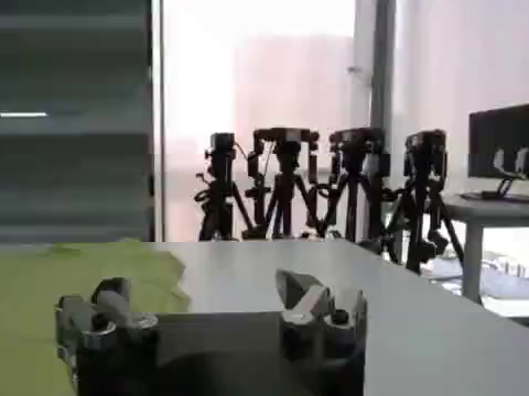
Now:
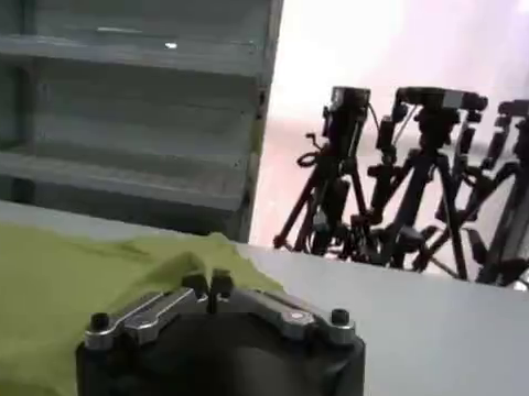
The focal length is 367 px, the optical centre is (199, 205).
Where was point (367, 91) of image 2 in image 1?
[231, 134]
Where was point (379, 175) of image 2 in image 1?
[255, 196]
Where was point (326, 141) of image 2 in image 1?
[212, 177]
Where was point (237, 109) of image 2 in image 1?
[138, 163]
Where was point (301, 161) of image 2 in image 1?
[197, 197]
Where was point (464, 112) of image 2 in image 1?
[305, 144]
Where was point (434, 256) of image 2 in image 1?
hidden
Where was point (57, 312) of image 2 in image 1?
[9, 283]
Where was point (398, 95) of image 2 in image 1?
[255, 134]
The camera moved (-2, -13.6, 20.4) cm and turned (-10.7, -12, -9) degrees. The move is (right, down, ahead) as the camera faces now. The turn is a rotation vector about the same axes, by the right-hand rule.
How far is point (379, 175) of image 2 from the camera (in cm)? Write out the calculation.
In image 1: (255, 196)
Lens distortion: small
Corrected for the turn = (255, 196) rotated by (10.7, 12, 9) degrees = (346, 140)
Parallax in y = 140 - 175 = -35 px
Pixels from centre = 140 - 205 = -65 px
Depth = (focal length * move down - pixels from centre * move ahead) / parallax = (367 * (-13.6) - (-65) * 20.4) / (-35) = (-4991.2 - (-1326)) / (-35) = -3665.2 / (-35) = 104.7 cm
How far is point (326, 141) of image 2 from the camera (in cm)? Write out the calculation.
In image 1: (212, 177)
Lens distortion: small
Corrected for the turn = (212, 177) rotated by (10.7, 12, 9) degrees = (303, 113)
Parallax in y = 113 - 141 = -28 px
Pixels from centre = 113 - 205 = -92 px
Depth = (focal length * move down - pixels from centre * move ahead) / parallax = (367 * (-13.6) - (-92) * 20.4) / (-28) = (-4991.2 - (-1876.8)) / (-28) = -3114.4 / (-28) = 111.2 cm
